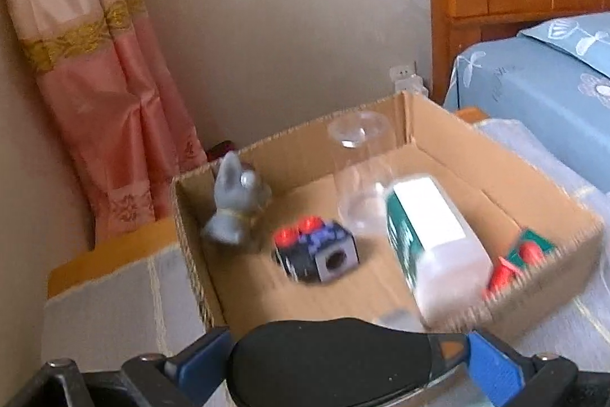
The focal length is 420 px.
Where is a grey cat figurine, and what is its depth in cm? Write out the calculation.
Pixel: (238, 205)
Edge pixels: (228, 245), (245, 168)
Span in the image = √((245 - 228)² + (245 - 168)²) = 79 px
Physical span ≈ 6.2 cm
Distance from the camera = focal length · physical span / span in the image = 420 · 6.2 / 79 = 33.0 cm
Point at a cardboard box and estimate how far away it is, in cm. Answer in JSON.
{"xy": [553, 267], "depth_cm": 22.4}
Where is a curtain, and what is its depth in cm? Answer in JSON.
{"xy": [92, 70], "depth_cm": 53.1}
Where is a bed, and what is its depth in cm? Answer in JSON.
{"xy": [609, 104], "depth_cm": 71.5}
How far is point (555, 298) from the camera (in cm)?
25.8
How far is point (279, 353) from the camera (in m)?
0.132
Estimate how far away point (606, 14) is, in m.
0.920
